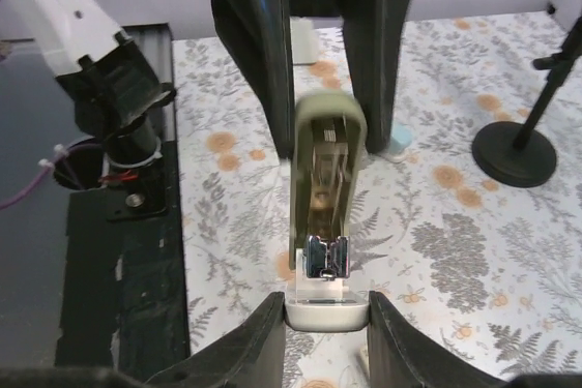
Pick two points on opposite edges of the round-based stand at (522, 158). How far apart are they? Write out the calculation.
Actual size ≈ 10.9 cm
Opposite edges: (476, 135), (552, 173)
Size in the image = sqrt((552 - 476)^2 + (173 - 135)^2) = 85 px
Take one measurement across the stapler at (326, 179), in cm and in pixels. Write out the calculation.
Actual size ≈ 8.5 cm
Opposite edges: (326, 91), (326, 331)
Size in the image = 331 - 91 = 240 px
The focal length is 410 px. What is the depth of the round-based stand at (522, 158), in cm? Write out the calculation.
Distance from the camera = focal length * actual size / size in the image = 410 * 10.9 / 85 = 52.6 cm
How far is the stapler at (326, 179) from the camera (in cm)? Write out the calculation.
Distance from the camera = focal length * actual size / size in the image = 410 * 8.5 / 240 = 14.5 cm
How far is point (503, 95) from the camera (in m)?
0.629
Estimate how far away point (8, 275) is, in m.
0.422
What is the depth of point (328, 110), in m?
0.144
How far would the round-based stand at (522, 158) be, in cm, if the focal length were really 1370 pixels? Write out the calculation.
Distance from the camera = focal length * actual size / size in the image = 1370 * 10.9 / 85 = 175.7 cm
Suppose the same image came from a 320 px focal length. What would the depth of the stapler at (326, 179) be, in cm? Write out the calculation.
Distance from the camera = focal length * actual size / size in the image = 320 * 8.5 / 240 = 11.3 cm
